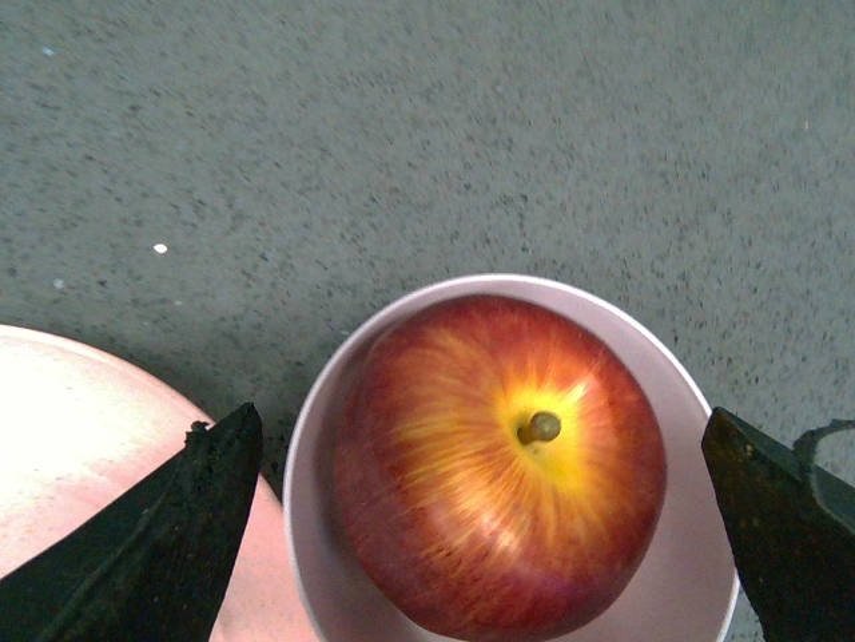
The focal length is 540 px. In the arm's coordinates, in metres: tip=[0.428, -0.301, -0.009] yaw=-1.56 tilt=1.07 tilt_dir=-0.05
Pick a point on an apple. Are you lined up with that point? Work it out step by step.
Apple: at (500, 475)
Going straight down, the gripper lands at: (477, 430)
Gap right in the image ≈ 0.004 m
Gap up in the image ≈ -0.008 m
Image right, in the arm's axes = (cos(yaw), sin(yaw)) = (cos(-1.56), sin(-1.56)) = (0.011, -1.000)
Image up, in the arm's axes = (-sin(yaw), cos(yaw)) = (1.000, 0.011)
Move = gap right · image right + gap up · image up = 0.004 · (0.011, -1.000) + (-0.008) · (1.000, 0.011) = (-0.008, -0.004) m
New position = tip + move = (0.428, -0.301) + (-0.008, -0.004) = (0.420, -0.305) m
Distance to move = √((-0.008)² + (-0.004)²) = 0.009 m
Lined up (within 0.02 m)? 0.009 < 0.02, so yes
